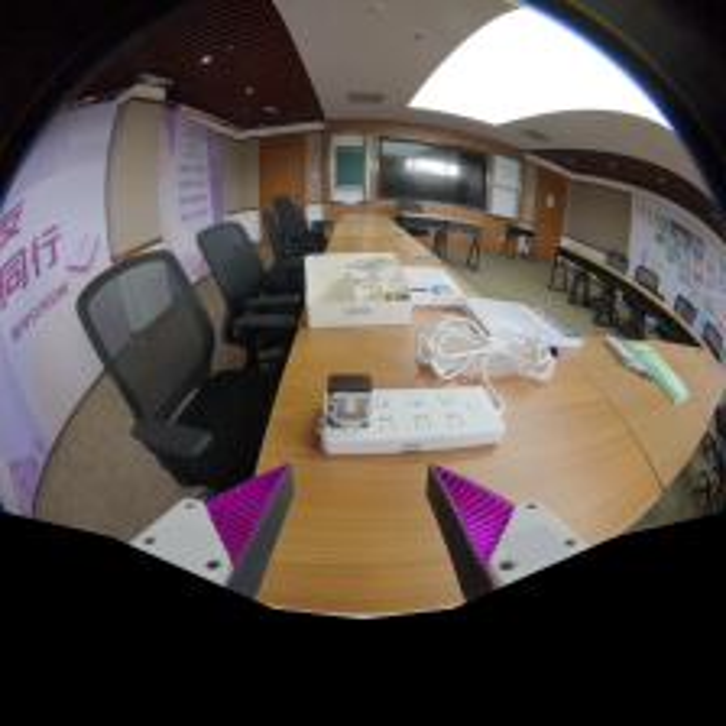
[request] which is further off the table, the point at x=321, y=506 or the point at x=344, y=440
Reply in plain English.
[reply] The point at x=344, y=440 is higher.
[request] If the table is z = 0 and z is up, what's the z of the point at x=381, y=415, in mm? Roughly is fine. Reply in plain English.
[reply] Its height is 26 millimeters.
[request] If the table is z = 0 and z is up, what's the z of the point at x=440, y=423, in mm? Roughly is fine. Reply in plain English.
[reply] It's 27 millimeters up.
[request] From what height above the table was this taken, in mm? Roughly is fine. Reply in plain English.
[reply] It's 259 millimeters up.
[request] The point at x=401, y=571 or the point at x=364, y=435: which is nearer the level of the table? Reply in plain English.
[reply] It's the point at x=401, y=571.
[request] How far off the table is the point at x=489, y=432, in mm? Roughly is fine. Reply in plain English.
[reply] It's 24 millimeters up.
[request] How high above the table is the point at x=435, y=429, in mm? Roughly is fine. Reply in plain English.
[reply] It's 27 millimeters up.
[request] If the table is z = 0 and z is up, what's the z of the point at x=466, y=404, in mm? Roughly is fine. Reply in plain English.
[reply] It's 27 millimeters up.
